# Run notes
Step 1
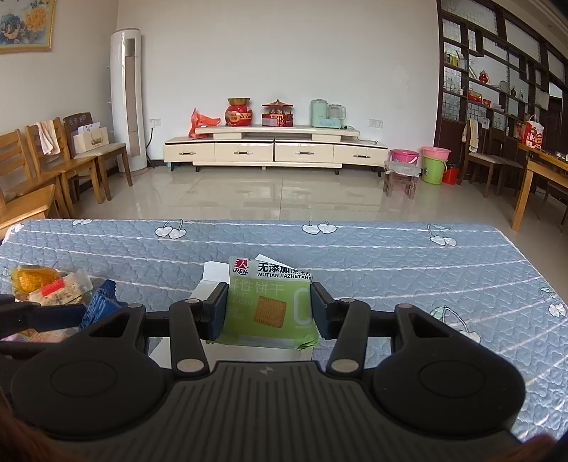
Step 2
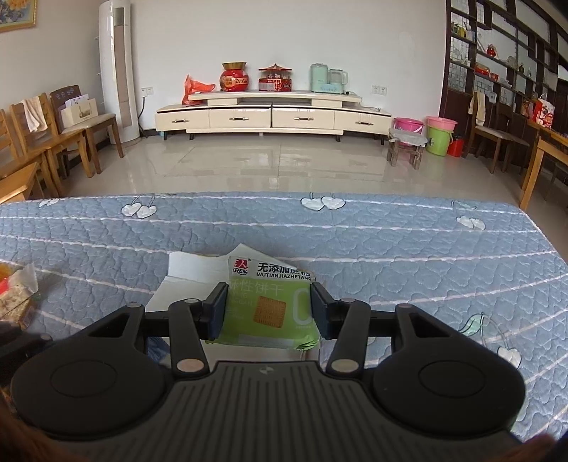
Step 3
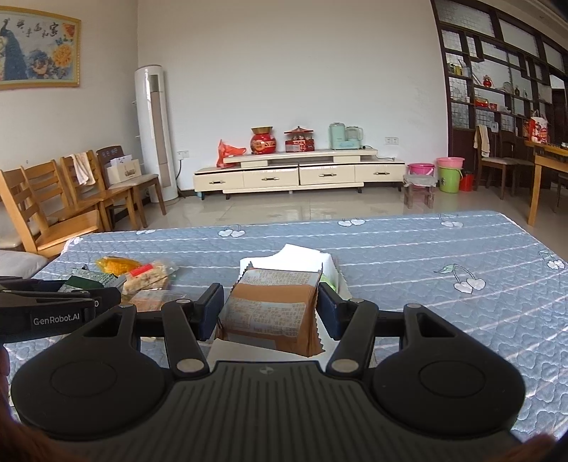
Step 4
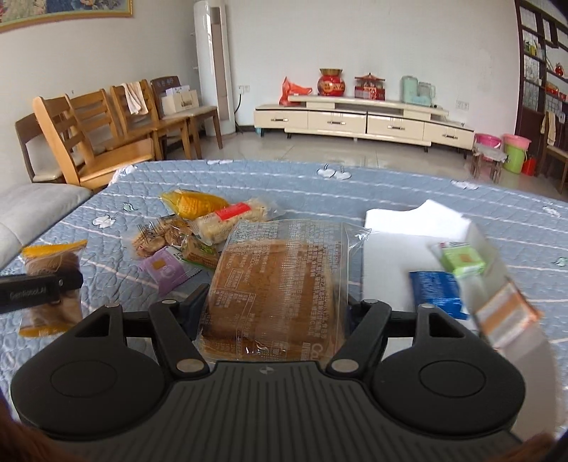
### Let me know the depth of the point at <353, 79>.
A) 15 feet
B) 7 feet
B

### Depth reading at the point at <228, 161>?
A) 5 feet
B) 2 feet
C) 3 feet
B

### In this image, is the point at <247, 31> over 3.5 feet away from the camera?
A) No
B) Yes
B

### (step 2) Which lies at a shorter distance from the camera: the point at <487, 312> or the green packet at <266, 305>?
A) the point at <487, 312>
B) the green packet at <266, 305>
B

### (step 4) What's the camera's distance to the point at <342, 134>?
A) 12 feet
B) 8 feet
B

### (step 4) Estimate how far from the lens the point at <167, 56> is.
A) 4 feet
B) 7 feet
B

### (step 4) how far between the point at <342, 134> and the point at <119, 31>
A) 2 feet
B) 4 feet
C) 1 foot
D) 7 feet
D

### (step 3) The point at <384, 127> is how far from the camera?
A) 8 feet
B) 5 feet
A

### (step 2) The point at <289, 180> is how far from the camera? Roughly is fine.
5 feet

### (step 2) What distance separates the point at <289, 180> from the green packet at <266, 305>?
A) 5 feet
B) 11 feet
A

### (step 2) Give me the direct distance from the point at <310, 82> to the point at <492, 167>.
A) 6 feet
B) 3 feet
A

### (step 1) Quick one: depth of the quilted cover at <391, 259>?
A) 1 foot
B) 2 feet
A

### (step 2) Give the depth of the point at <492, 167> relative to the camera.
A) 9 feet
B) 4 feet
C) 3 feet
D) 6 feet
D

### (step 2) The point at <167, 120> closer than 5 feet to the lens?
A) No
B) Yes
A

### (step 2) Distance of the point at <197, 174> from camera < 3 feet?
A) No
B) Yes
A

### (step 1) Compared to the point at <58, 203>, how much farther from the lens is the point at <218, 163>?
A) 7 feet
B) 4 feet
B

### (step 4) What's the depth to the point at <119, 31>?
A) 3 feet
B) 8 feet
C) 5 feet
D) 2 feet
C

